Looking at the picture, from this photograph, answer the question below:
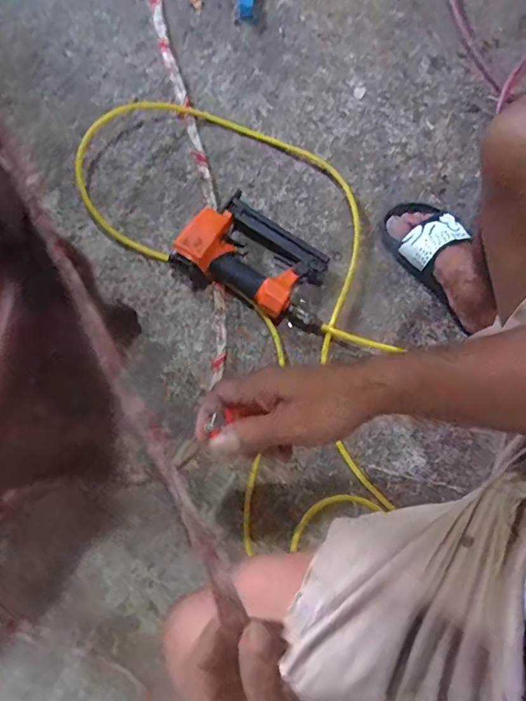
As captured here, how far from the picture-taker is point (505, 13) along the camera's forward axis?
90.0cm

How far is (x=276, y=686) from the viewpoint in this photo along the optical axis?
0.31 meters

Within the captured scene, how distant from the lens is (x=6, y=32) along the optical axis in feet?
2.92

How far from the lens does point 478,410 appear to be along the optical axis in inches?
13.58

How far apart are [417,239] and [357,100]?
0.997 feet

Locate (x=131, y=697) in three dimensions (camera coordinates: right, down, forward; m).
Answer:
(-0.190, 0.504, 0.703)

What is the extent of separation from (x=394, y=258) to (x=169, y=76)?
1.703 feet

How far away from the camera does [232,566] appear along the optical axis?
72.5 cm

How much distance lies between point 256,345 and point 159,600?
0.42m

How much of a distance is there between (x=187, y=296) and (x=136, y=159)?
0.863 feet

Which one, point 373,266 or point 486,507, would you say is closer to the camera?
point 486,507

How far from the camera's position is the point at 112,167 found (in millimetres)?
834

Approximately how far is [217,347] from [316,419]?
0.46 metres

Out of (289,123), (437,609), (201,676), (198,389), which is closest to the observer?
(201,676)

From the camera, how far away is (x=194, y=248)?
739mm

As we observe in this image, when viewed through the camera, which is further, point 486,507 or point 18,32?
point 18,32

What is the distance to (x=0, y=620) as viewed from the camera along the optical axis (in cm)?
71.7

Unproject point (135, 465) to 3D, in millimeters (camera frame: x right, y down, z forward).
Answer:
(-198, 180, 754)

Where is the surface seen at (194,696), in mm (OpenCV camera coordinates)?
(-44, 224, 313)

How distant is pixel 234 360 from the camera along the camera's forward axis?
78.4 cm

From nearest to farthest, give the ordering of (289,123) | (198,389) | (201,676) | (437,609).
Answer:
1. (201,676)
2. (437,609)
3. (198,389)
4. (289,123)

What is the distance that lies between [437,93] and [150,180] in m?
0.53
